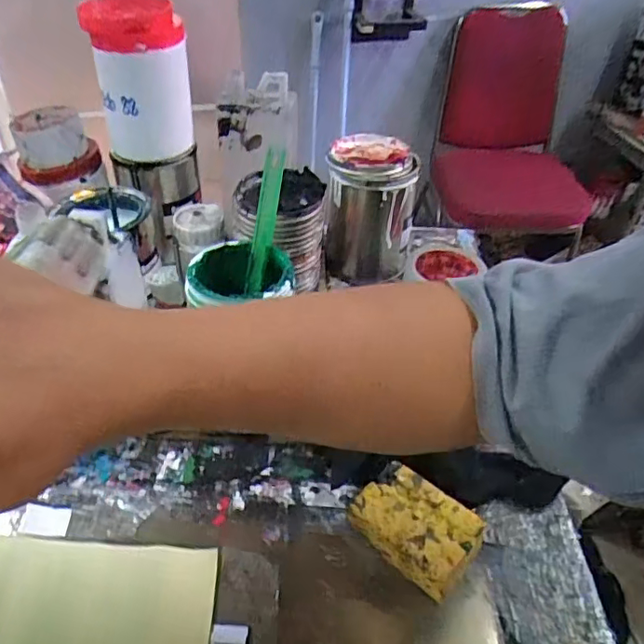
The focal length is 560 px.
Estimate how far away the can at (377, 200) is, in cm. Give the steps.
Opposite edges: (374, 134), (369, 284)
Real size ≈ 19.6 cm
Size in pixels = √((374 - 369)² + (284 - 134)²) = 150 px
Distance = focal length × real size / size in pixels = 560 × 19.6 / 150 = 73.2 cm
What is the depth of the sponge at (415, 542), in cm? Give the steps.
Opposite edges: (365, 486), (466, 566)
Real size ≈ 10.7 cm
Size in pixels = √((466 - 365)² + (566 - 486)²) = 129 px
Distance = focal length × real size / size in pixels = 560 × 10.7 / 129 = 46.4 cm
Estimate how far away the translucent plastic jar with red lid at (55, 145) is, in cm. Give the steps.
Opposite edges: (17, 163), (97, 145)
Real size ≈ 10.1 cm
Size in pixels = √((97 - 17)² + (163 - 145)²) = 82 px
Distance = focal length × real size / size in pixels = 560 × 10.1 / 82 = 69.0 cm
